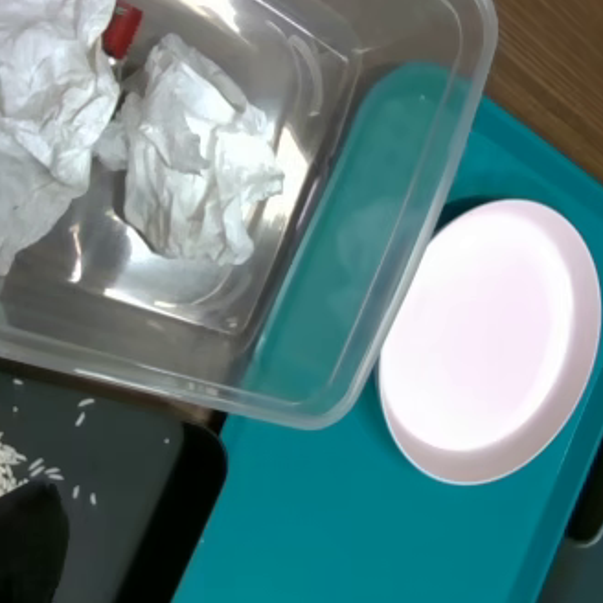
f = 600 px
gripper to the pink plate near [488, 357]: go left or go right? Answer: right
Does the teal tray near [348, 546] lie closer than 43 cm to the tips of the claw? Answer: yes
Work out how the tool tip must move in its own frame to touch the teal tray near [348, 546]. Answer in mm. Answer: left: 2 mm, then down: 234 mm, then forward: 201 mm
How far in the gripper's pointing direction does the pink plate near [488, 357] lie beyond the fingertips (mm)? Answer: 281 mm
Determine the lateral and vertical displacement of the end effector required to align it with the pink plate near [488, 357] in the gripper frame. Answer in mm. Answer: right: 93 mm, then down: 142 mm
